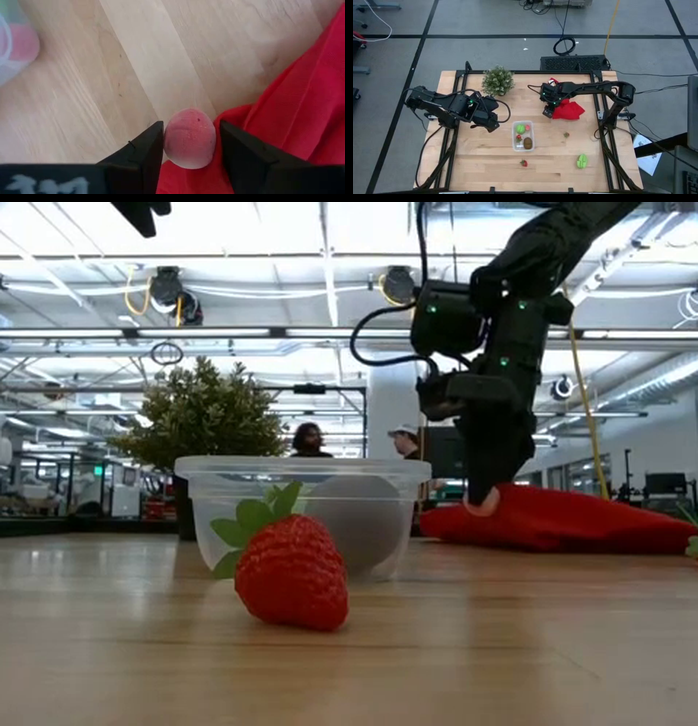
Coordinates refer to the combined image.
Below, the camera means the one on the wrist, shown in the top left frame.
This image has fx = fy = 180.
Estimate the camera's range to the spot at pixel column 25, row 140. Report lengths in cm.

Roughly 18.1 cm.

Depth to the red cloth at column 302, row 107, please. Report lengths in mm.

Around 117 mm.

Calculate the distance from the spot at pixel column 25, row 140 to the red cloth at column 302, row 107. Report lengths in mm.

~252 mm

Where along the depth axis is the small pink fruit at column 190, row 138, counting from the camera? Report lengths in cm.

The depth is 9.6 cm.

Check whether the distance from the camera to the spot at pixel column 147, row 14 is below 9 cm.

Nope.

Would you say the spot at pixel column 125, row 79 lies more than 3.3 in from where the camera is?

Yep.

